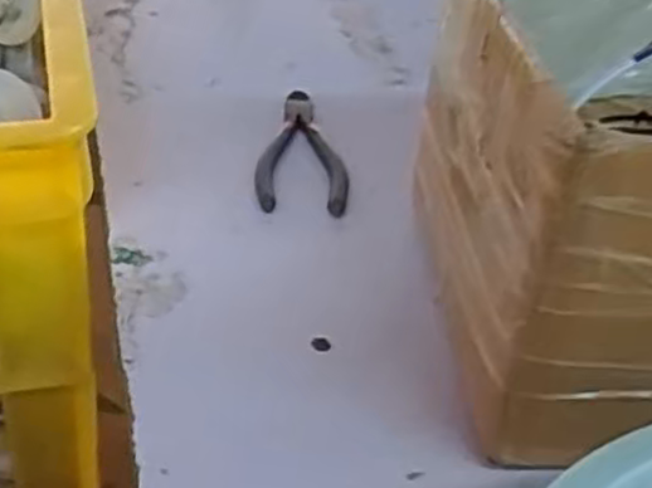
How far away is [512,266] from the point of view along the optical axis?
34.2 centimetres

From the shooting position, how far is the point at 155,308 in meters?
0.448

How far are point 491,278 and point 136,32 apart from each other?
1.376 feet

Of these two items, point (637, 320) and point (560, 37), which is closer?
point (637, 320)

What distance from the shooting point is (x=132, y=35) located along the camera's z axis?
0.684 m

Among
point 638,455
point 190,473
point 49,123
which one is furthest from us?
point 49,123

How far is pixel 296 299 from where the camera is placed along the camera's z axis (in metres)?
0.463

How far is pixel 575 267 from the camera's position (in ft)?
1.038

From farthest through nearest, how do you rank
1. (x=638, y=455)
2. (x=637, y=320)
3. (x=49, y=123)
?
1. (x=49, y=123)
2. (x=637, y=320)
3. (x=638, y=455)

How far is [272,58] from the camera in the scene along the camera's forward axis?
2.180 ft

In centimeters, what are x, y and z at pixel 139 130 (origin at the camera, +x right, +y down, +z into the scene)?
(-11.7, -7.1, 58.1)

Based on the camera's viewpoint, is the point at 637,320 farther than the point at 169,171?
No

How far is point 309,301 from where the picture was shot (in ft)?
1.520

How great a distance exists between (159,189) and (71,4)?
0.127 metres

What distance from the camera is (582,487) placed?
0.265 metres

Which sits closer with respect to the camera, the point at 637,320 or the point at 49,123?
the point at 637,320

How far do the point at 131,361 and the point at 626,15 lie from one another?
0.274 metres

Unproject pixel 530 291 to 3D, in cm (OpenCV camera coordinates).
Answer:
(6.9, 1.6, 32.7)

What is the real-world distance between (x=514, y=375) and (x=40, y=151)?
242mm

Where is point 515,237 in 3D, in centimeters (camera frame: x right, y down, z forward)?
(6.6, -0.2, 33.8)

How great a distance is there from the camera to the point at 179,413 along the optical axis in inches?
15.50

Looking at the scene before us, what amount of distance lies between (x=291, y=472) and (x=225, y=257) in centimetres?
14.2

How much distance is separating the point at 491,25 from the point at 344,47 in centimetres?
33.2
